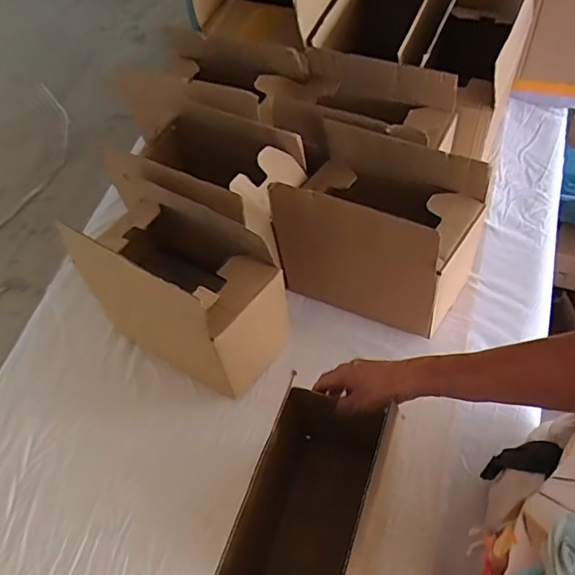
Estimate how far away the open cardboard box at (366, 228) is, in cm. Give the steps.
Edges: (269, 196), (476, 254)
Real size ≈ 30.0 cm
Size in the image = √((476 − 269)² + (254 − 196)²) = 215 px
Focal length ≈ 520 px
Depth = focal length × real size / size in the image = 520 × 30.0 / 215 = 72.6 cm
